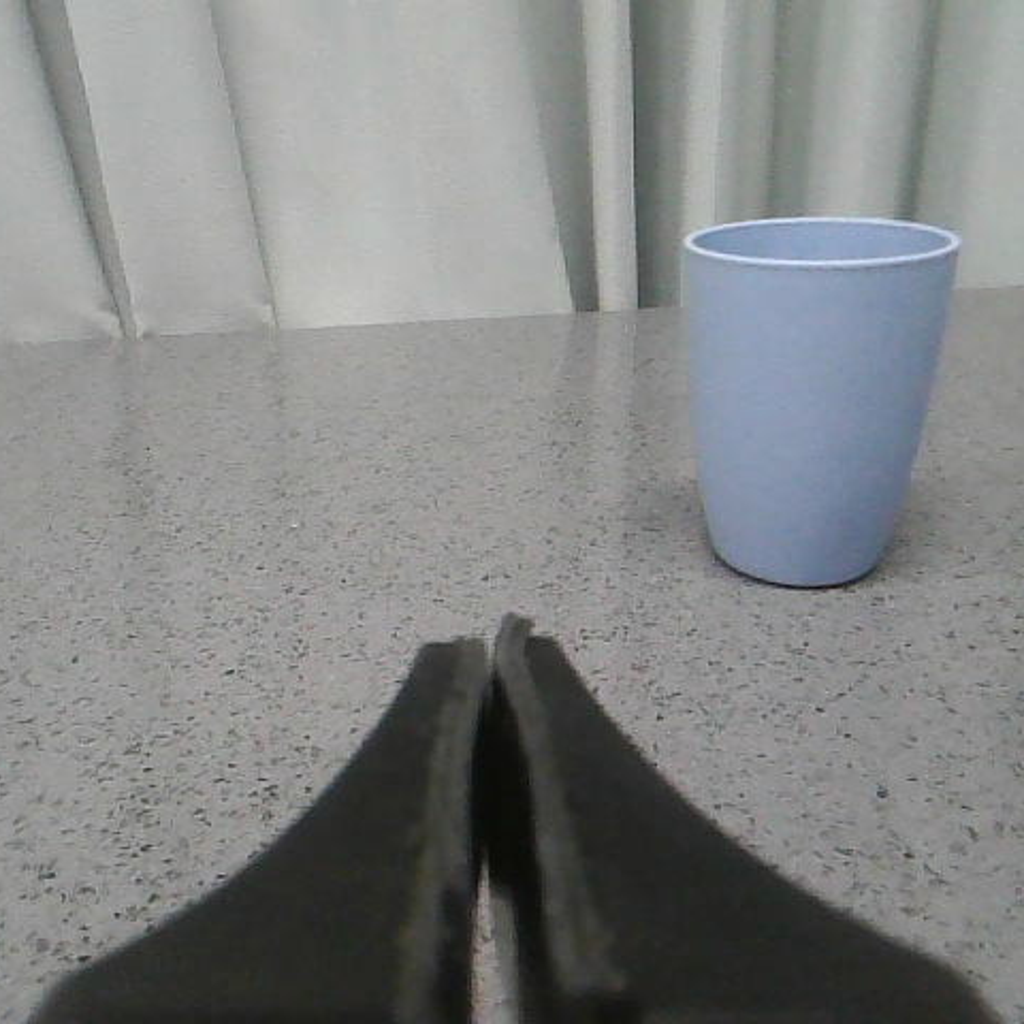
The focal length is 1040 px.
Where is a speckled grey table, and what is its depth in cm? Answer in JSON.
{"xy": [188, 555], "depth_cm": 37.2}
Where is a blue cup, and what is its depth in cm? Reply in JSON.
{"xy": [820, 393], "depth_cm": 29.5}
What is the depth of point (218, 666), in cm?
30.2
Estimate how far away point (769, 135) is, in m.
0.698
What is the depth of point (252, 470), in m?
0.447
